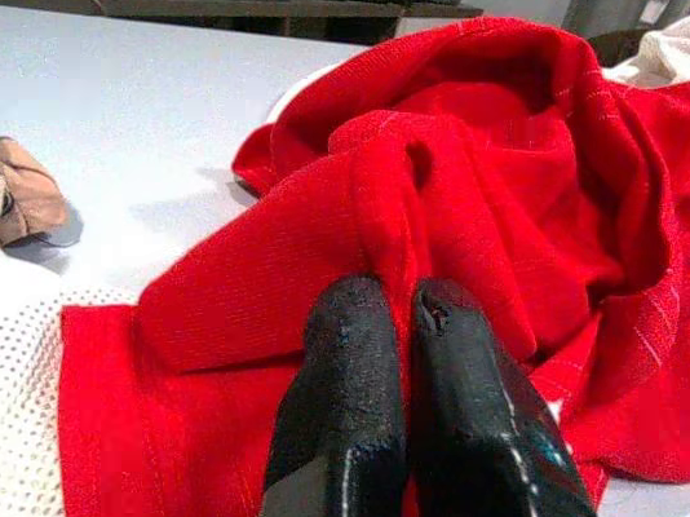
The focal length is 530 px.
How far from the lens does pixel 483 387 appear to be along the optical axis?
0.065 m

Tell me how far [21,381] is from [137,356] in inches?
1.08

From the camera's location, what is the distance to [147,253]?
0.723 ft

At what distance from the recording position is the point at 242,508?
0.109 m

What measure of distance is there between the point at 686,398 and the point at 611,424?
0.043 m

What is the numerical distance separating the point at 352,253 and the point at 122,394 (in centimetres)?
7.1

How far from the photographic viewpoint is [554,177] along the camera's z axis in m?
0.137

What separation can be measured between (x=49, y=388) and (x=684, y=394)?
0.187 m

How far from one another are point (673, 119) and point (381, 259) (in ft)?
0.469

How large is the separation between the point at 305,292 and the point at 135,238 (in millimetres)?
150

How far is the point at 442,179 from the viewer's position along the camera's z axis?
10.4cm

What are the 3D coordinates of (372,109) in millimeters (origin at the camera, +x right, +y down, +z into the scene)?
(10, -52, 183)

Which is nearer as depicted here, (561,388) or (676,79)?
(561,388)

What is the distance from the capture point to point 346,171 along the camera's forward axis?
0.098 meters

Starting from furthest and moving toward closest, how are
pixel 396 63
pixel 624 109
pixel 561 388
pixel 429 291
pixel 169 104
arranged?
pixel 169 104, pixel 396 63, pixel 624 109, pixel 561 388, pixel 429 291

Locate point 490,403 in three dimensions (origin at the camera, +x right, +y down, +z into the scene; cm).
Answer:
(1.8, 1.8, 6.2)

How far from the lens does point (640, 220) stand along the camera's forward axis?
0.446 feet

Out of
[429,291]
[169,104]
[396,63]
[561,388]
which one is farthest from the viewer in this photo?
[169,104]

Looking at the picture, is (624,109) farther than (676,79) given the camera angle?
No

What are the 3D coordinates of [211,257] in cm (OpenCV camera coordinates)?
(-3.0, 0.0, 11.7)

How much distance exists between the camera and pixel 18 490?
0.112 metres

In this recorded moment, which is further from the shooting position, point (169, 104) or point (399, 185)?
point (169, 104)

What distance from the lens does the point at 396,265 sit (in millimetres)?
91
